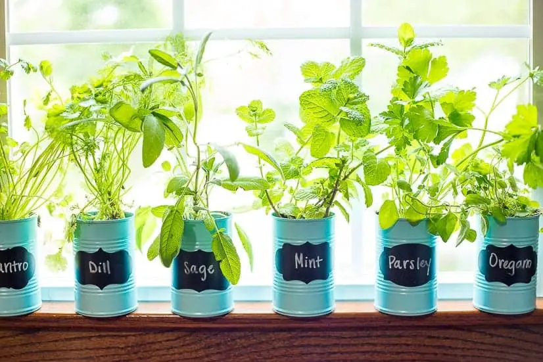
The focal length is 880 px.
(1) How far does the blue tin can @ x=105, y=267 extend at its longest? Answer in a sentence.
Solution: In real life, the blue tin can @ x=105, y=267 is about 11.1 cm long.
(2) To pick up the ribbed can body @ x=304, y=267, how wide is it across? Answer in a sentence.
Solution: A grasp on the ribbed can body @ x=304, y=267 requires a jaw opening of about 6.8 cm.
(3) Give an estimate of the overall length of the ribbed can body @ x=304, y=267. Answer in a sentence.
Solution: The actual length of the ribbed can body @ x=304, y=267 is close to 11.2 cm.
